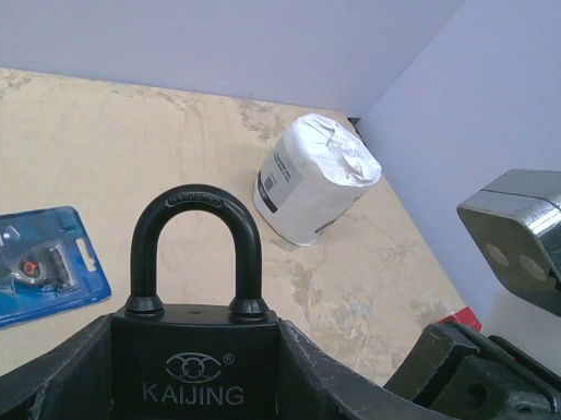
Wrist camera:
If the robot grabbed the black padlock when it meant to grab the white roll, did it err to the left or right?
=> Left.
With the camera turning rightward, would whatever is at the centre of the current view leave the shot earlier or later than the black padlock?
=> Later.
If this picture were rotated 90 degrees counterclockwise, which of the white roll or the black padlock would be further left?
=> The white roll.
